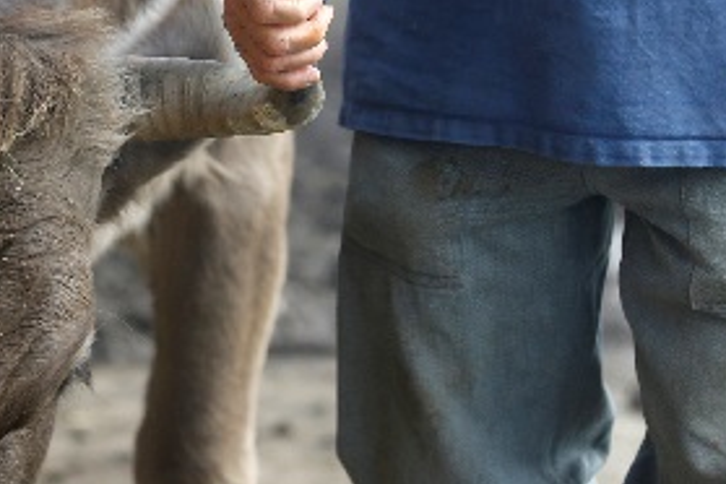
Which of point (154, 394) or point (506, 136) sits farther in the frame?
point (154, 394)

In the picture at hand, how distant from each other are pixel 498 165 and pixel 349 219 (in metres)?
0.39

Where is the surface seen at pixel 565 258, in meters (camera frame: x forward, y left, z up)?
(6.57, -0.27, -0.02)

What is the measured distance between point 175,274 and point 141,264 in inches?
17.8

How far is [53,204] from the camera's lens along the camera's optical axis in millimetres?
6541

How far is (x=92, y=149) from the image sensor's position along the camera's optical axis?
22.1ft

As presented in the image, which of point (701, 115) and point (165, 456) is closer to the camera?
point (701, 115)

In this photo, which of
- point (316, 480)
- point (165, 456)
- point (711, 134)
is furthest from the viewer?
point (316, 480)

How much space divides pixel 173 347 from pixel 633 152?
3.08 m

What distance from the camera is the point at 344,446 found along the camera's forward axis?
22.8 feet

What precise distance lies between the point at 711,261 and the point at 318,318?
880cm

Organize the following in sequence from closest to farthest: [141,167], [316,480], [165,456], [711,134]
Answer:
[711,134], [141,167], [165,456], [316,480]

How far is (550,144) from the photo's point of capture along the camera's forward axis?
615 centimetres

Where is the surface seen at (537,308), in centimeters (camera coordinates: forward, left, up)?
(653, -23, -9)

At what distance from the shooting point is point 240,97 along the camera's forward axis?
258 inches

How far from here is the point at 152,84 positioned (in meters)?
6.88

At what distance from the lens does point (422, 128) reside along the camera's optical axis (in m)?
6.39

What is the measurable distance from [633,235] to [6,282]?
84 centimetres

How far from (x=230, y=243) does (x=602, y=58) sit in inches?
117

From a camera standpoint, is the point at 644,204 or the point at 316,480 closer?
the point at 644,204

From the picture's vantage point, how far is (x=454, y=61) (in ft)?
20.9

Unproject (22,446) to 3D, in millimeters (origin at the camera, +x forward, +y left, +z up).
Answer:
(6614, 464, -278)

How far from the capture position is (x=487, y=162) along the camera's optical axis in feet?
21.0
